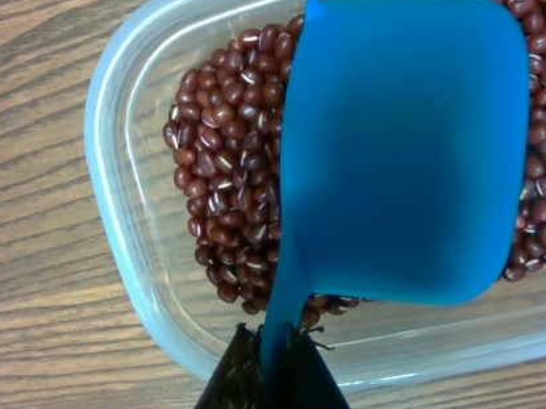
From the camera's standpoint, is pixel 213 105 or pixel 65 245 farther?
pixel 65 245

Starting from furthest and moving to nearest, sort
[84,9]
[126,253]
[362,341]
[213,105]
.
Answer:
[362,341] > [84,9] > [213,105] > [126,253]

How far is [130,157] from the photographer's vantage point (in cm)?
18.6

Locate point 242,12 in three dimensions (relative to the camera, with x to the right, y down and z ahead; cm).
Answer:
(-1.2, -7.5, 16.4)

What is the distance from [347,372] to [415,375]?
3.1 centimetres

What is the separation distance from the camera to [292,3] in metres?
0.163

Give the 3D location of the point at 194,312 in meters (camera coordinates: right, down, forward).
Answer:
(-0.037, 0.050, 0.200)

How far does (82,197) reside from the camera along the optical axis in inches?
7.57

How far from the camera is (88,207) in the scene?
19.3 centimetres

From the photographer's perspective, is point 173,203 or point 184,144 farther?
point 173,203

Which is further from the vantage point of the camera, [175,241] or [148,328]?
[175,241]

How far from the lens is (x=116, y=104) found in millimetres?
110

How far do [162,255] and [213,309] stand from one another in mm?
34

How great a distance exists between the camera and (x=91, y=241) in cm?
19.6

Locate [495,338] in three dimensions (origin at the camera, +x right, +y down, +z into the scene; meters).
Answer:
(0.101, 0.061, 0.191)

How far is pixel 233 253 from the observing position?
0.499 ft

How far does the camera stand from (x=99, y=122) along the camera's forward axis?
4.31 inches

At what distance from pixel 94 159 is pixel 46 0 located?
0.351ft

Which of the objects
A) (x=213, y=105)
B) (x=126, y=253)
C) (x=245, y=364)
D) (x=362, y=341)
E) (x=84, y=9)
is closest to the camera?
(x=245, y=364)

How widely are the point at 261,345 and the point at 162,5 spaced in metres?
0.081

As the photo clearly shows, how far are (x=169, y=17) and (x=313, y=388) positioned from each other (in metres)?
0.090

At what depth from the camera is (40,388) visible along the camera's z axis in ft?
0.710

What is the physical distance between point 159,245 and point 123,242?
0.258ft
